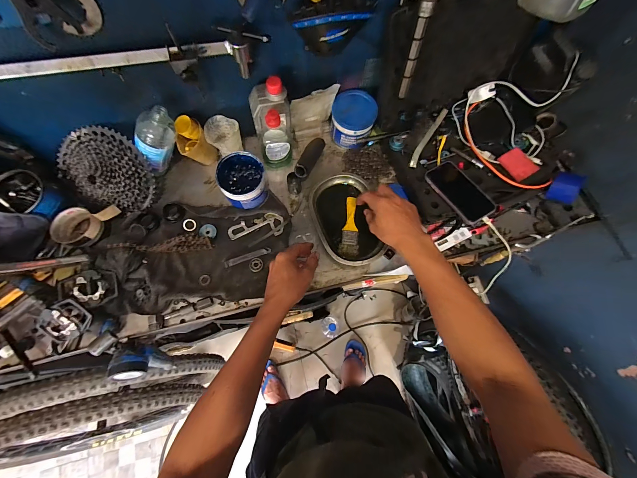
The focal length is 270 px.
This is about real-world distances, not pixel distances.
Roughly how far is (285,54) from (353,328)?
3.815 feet

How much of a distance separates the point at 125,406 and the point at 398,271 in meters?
0.842

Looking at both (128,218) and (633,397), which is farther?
(633,397)

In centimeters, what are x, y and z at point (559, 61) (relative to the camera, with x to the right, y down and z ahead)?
(48.0, -35.4, 54.1)

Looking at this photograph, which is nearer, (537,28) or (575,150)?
(537,28)

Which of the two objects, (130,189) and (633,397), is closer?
(130,189)

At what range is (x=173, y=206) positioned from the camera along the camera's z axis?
0.604m

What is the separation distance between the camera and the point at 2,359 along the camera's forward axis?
0.521m

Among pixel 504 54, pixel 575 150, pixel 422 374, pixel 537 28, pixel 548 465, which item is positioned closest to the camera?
pixel 548 465

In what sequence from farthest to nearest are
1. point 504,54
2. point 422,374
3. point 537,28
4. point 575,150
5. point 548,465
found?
point 422,374 > point 575,150 > point 504,54 > point 537,28 > point 548,465

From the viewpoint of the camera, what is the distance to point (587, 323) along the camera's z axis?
731mm

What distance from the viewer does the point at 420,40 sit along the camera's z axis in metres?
0.481

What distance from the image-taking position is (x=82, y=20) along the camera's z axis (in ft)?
1.263

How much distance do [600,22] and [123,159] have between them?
102.4 centimetres

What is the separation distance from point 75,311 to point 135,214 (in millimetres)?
218

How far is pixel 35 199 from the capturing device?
0.535 metres

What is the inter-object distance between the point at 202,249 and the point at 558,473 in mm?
607

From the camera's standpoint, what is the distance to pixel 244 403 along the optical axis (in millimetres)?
370

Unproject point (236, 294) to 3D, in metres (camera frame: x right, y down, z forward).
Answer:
(-0.170, 0.116, 0.566)

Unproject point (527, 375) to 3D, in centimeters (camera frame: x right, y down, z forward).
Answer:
(24.6, 16.1, 32.0)

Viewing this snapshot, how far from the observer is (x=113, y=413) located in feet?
2.438

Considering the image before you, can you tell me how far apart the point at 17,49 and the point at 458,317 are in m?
0.735

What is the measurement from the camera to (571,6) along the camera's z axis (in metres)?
0.239
